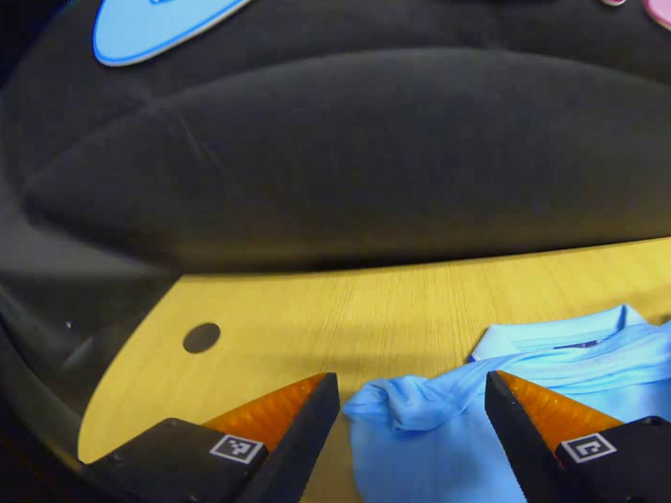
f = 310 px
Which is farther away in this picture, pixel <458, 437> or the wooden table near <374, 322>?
wooden table near <374, 322>
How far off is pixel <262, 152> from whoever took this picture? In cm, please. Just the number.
26.8
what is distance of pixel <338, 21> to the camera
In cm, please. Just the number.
16.9
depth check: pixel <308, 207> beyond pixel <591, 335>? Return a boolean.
True
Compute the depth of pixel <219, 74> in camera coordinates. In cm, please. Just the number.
21.1
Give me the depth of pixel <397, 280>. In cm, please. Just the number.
34.5
